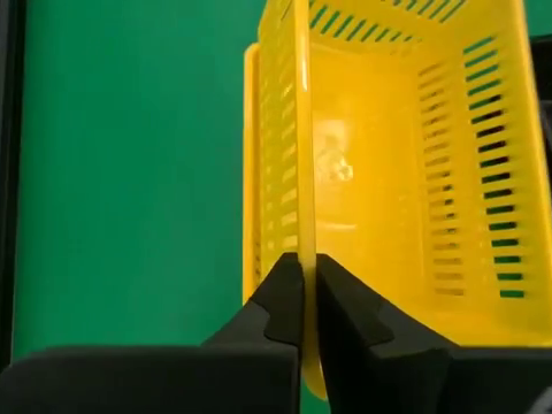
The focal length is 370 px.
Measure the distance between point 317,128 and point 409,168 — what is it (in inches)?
2.12

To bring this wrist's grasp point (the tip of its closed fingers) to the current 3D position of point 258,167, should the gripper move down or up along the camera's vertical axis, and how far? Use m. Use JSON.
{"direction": "up", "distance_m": 0.036}

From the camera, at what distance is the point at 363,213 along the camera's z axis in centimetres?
18.0

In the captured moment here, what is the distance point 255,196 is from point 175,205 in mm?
98

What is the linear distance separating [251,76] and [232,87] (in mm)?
93

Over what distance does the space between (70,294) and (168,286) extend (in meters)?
0.06

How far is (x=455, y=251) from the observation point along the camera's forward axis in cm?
17.3

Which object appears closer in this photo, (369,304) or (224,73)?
(369,304)

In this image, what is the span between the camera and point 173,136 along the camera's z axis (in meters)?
0.24

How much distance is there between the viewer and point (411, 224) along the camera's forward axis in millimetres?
188

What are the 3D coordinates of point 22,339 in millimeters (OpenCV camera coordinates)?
(-145, 76, 209)

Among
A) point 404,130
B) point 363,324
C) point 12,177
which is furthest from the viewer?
point 12,177

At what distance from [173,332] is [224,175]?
0.10m

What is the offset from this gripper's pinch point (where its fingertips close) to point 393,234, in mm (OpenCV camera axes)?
(49, -7, 74)

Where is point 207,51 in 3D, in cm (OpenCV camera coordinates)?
(-4.8, -10.9, 26.2)

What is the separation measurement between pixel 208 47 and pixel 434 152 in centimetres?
17.0

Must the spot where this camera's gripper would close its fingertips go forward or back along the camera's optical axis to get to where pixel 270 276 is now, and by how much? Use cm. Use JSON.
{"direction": "back", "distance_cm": 2.1}

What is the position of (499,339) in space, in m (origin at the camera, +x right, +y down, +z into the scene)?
(0.087, 0.052, 0.144)

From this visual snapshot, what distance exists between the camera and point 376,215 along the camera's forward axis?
18.3 cm

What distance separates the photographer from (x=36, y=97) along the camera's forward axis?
0.25 meters

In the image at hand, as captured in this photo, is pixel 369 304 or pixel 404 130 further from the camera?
pixel 404 130

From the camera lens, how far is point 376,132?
0.19 meters

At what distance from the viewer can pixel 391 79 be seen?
0.20m

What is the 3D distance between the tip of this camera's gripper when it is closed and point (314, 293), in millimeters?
17

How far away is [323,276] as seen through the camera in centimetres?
8.8

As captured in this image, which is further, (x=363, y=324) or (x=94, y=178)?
(x=94, y=178)

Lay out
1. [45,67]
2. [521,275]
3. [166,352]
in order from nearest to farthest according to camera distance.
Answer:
1. [166,352]
2. [521,275]
3. [45,67]
